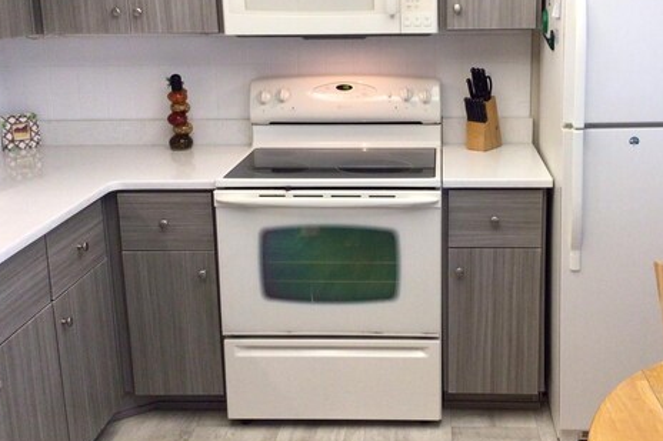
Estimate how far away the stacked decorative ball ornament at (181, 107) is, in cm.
312.7
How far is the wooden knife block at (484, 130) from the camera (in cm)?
303.3
